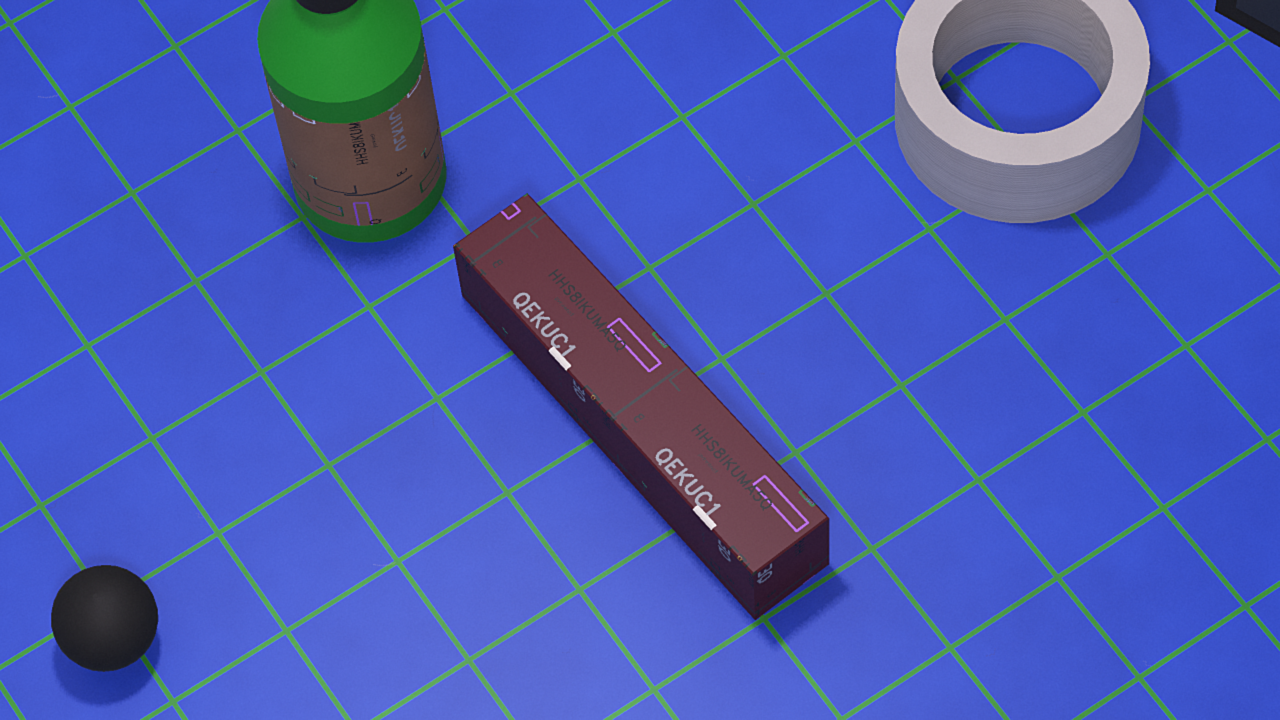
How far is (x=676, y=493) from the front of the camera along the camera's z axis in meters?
1.507

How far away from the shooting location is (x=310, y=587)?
1542 millimetres

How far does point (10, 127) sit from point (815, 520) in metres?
0.413

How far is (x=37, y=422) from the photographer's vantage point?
1583 mm

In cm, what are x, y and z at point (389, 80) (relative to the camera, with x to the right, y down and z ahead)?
(-10.1, -11.2, 151.8)

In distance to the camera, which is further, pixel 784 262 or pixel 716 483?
pixel 784 262

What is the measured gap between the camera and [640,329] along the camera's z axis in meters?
1.540

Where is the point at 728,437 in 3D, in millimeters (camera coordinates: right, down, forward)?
(35, 31, 1515)

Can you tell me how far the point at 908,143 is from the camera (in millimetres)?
1607

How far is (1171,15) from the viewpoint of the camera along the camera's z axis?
1652mm

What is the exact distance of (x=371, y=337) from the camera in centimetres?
159.5

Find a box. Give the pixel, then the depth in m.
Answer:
(643, 406), 1.523 m

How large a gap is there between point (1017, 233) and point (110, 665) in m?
0.422

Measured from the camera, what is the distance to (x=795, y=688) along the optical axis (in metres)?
1.511

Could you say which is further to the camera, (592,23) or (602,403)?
(592,23)

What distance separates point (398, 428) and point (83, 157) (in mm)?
196

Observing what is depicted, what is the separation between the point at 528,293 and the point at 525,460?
7.0 centimetres

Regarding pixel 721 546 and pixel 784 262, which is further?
pixel 784 262
